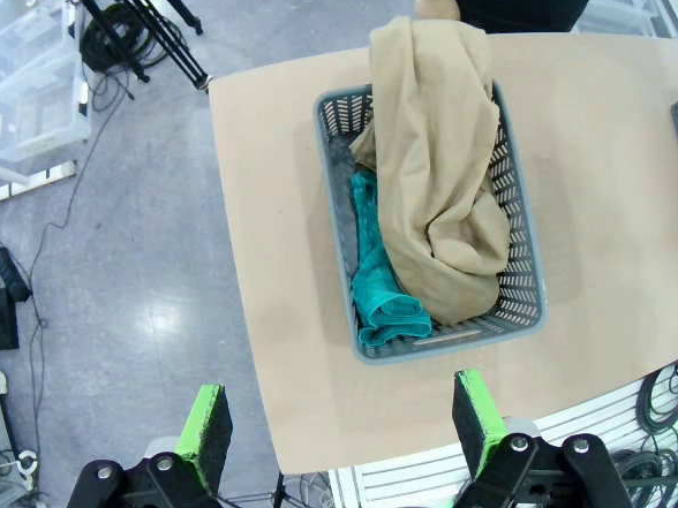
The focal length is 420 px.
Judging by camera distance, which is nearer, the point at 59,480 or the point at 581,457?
the point at 581,457

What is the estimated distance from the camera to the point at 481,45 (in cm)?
39.2

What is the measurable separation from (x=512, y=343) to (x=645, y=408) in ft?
1.514

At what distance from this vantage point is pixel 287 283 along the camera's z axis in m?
0.557

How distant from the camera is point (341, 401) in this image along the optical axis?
549 millimetres

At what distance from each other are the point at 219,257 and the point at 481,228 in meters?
1.141

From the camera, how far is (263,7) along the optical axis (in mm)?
1483

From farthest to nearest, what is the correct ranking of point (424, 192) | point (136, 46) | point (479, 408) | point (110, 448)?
point (136, 46), point (110, 448), point (424, 192), point (479, 408)

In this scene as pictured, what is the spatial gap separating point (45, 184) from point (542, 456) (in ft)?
6.324

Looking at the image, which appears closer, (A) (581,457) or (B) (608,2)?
(A) (581,457)

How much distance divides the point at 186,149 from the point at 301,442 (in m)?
1.241

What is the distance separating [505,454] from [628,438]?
899mm

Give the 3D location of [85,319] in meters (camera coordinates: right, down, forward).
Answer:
(-1.005, 0.263, 1.433)

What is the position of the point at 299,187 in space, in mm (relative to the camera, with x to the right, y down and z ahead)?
(-54, -91, 563)

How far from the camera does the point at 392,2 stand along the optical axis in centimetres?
147.5

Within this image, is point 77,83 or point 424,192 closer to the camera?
point 424,192

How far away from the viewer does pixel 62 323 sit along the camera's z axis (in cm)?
143.2

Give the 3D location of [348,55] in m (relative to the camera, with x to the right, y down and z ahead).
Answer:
(0.016, -0.294, 0.571)

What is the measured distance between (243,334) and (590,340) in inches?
45.07

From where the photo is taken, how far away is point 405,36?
38.9 cm

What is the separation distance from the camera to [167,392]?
141.7 cm

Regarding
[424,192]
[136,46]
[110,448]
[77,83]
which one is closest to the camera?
[424,192]

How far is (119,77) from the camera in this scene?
147.8 centimetres
